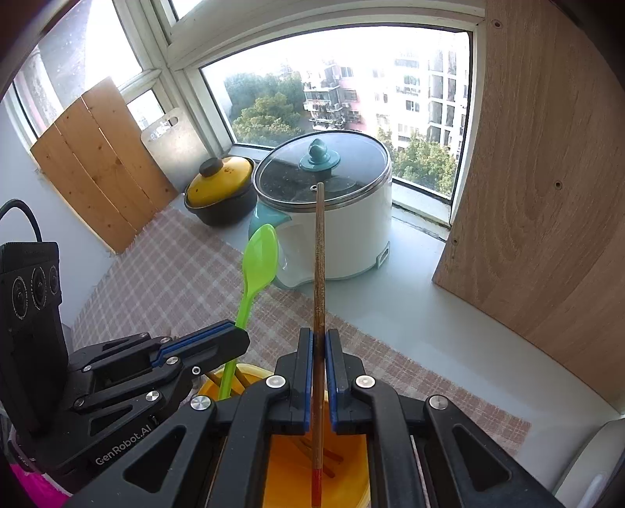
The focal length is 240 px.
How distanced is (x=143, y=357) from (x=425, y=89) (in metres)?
0.415

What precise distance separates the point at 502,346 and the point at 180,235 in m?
0.651

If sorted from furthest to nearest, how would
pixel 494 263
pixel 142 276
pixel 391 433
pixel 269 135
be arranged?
pixel 269 135, pixel 142 276, pixel 494 263, pixel 391 433

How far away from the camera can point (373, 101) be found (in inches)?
11.93

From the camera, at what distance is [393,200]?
1.306ft

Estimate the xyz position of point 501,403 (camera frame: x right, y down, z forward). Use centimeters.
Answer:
(23.8, 16.8, 20.1)

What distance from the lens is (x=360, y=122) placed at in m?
0.355

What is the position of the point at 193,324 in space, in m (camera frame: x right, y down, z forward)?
(-0.201, 0.088, 0.358)

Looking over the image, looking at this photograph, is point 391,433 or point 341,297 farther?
point 341,297

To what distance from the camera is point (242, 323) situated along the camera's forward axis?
0.141 meters

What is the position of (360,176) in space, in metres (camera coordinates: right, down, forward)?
(0.049, -0.101, 0.237)

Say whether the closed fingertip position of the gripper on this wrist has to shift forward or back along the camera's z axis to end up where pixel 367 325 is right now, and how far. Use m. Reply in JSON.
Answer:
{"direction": "forward", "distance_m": 0.176}

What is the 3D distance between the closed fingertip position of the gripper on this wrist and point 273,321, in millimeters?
216

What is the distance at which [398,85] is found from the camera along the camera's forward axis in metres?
0.253

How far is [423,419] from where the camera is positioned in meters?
0.063

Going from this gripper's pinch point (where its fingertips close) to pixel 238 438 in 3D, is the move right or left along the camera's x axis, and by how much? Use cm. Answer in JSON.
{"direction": "left", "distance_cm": 2.2}

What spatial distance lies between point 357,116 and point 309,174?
0.199m

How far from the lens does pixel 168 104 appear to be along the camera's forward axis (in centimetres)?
46.3

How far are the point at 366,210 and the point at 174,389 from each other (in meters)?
0.231

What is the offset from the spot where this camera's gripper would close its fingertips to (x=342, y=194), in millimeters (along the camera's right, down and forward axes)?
(26, -112, 96)

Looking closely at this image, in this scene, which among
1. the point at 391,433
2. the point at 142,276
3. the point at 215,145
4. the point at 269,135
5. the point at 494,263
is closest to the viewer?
the point at 391,433

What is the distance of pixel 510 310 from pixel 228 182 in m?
0.500

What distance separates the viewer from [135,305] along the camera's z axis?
1.356 ft

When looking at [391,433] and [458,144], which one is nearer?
[391,433]

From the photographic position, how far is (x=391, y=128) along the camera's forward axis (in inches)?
12.85

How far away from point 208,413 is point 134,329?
468 mm
